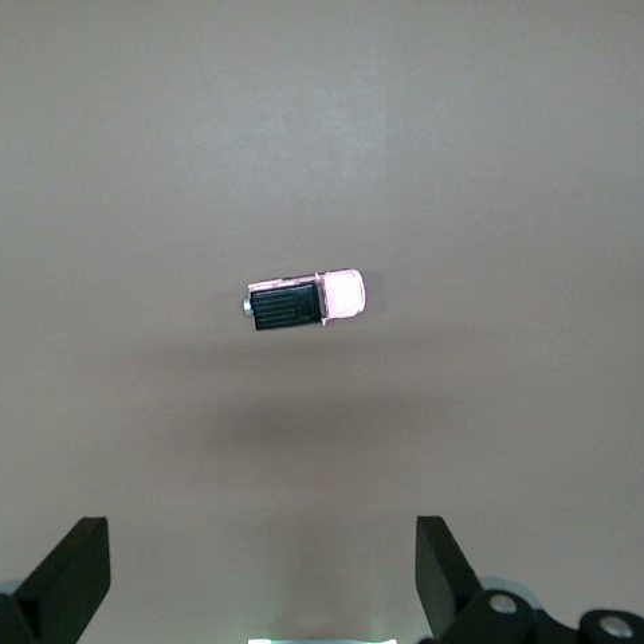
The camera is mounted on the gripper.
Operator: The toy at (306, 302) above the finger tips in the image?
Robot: yes
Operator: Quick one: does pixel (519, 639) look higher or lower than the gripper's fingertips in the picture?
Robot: lower
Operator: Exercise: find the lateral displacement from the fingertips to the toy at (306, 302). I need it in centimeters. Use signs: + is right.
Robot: +2.0
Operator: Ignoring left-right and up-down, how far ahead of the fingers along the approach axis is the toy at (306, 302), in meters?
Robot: 0.393
